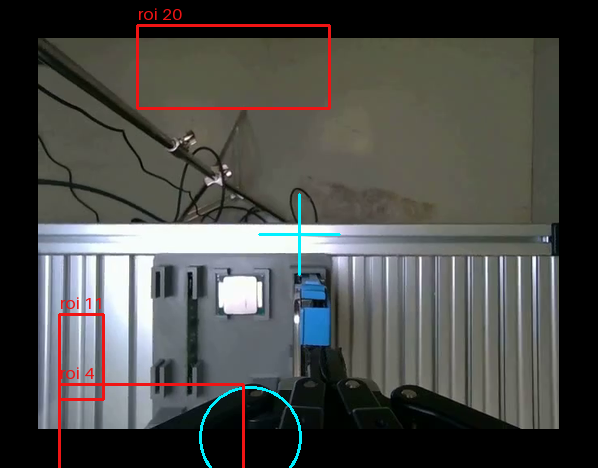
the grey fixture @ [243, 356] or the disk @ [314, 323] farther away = The grey fixture
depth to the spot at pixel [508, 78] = 49.3 inches
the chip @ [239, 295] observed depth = 14.0 inches
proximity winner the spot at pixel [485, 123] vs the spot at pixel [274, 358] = The spot at pixel [274, 358]
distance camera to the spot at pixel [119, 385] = 14.8 inches
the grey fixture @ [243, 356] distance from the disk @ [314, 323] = 7.3 inches
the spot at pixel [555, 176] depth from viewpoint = 44.4 inches
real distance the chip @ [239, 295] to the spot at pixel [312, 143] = 38.7 inches
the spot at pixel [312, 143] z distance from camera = 48.5 inches
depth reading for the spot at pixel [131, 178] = 48.2 inches
